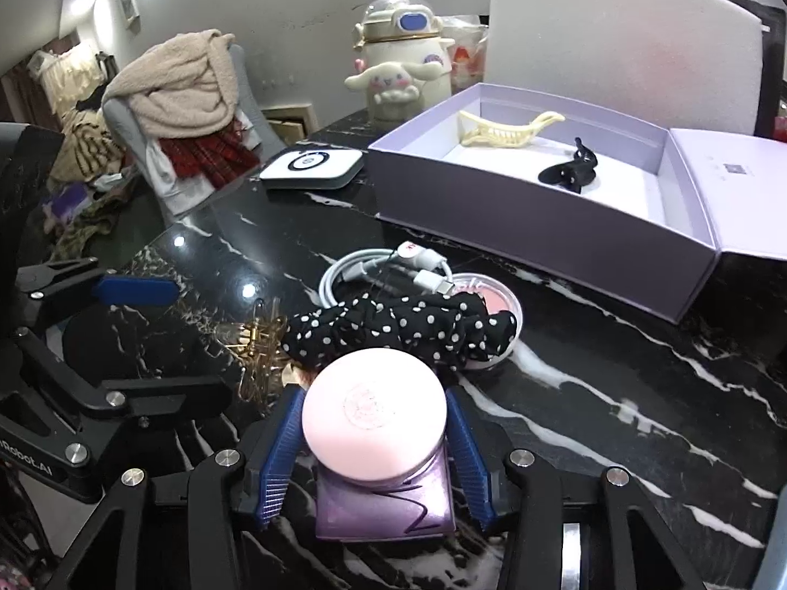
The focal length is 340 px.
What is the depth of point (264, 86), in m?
0.915
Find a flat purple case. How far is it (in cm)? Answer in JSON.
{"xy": [385, 509], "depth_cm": 10.4}
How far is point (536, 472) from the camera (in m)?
0.067
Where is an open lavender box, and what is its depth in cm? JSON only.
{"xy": [535, 225], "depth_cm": 17.0}
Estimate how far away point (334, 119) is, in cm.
86.0
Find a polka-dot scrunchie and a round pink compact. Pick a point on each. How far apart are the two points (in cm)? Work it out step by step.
Polka-dot scrunchie: at (399, 329), depth ≈ 13.0 cm
Round pink compact: at (374, 422), depth ≈ 10.4 cm
Offset in the image plane ≈ 3.0 cm
Depth offset = 13.0 − 10.4 = 2.6 cm
Straight-line distance = √(offset in the image plane² + depth offset²) = √(3.0² + 2.6²) = 4.0 cm
